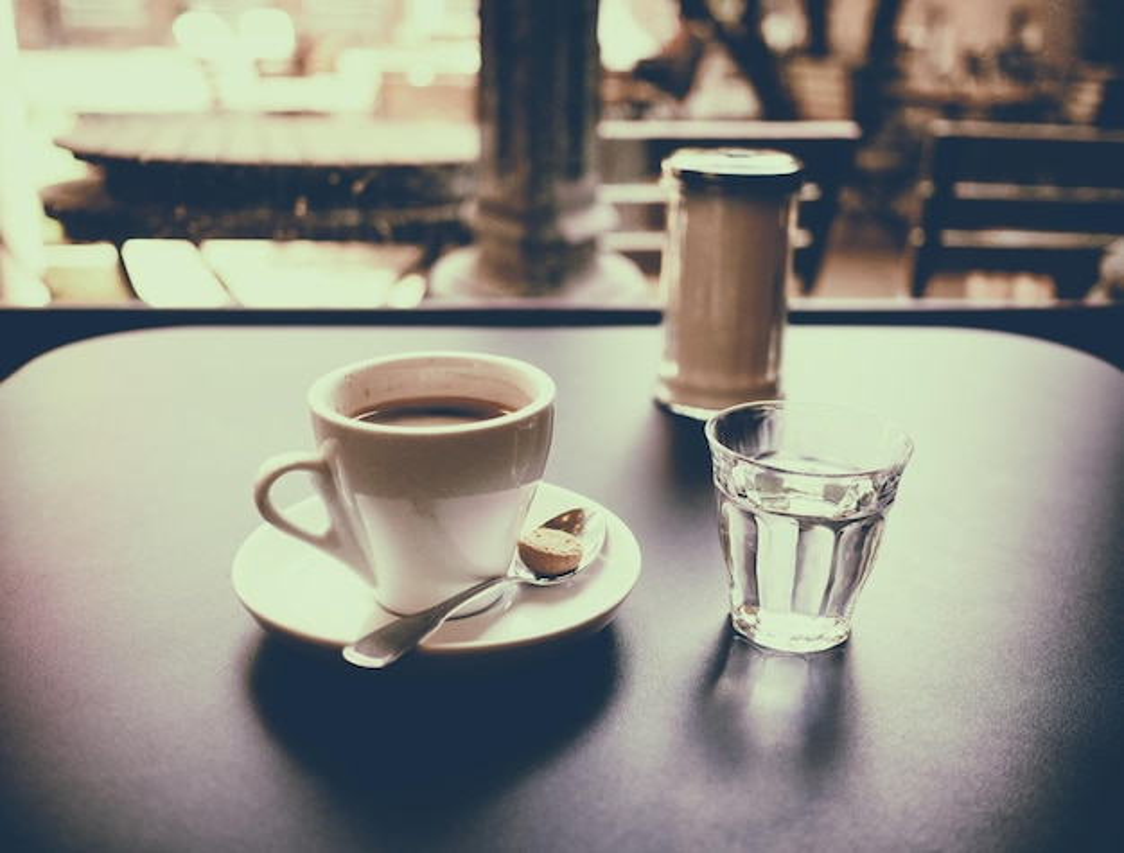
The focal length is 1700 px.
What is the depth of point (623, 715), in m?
0.58
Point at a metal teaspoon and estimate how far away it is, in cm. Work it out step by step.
Position in the image: (439, 613)
Edges: (349, 661), (604, 525)
Size in pixels = sqrt((604 - 349)^2 + (661 - 525)^2) = 289 px
Physical size: about 9.8 cm
Distance = focal length * physical size / size in pixels = 1700 * 9.8 / 289 = 57.6 cm
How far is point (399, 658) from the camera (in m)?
0.57
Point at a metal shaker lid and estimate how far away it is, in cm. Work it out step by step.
Position in the image: (735, 169)
Edges: (663, 166), (803, 173)
Size in pixels = sqrt((803 - 663)^2 + (173 - 166)^2) = 140 px
Physical size: about 6.9 cm
Distance = focal length * physical size / size in pixels = 1700 * 6.9 / 140 = 83.8 cm
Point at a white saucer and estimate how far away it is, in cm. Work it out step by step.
Position in the image: (354, 609)
Edges: (236, 591), (634, 584)
Size in pixels = sqrt((634 - 236)^2 + (591 - 584)^2) = 398 px
Physical size: about 14.3 cm
Distance = focal length * physical size / size in pixels = 1700 * 14.3 / 398 = 61.1 cm
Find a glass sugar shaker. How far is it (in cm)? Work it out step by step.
Position in the image: (724, 277)
Edges: (710, 413), (738, 148)
Size in pixels = sqrt((738 - 710)^2 + (413 - 148)^2) = 266 px
Physical size: about 13.4 cm
Distance = focal length * physical size / size in pixels = 1700 * 13.4 / 266 = 85.6 cm
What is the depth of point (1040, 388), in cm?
91.8
